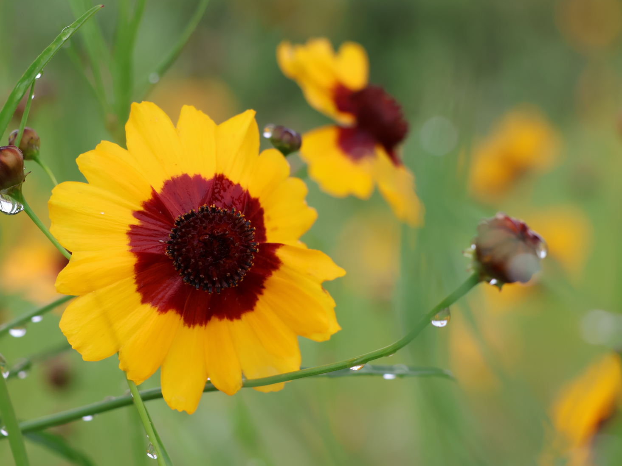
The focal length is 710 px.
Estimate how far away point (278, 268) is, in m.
0.072
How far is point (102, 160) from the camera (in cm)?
6.7
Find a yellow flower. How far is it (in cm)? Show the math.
Position in the image: (189, 256)
Edge pixels: (127, 124), (272, 388)
Size in the image = √((272 − 127)² + (388 − 124)²) = 301 px
Actual size ≈ 3.0 cm
Distance = focal length × actual size / size in the image = 710 × 3.0 / 301 = 7.1 cm
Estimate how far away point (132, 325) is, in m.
0.068
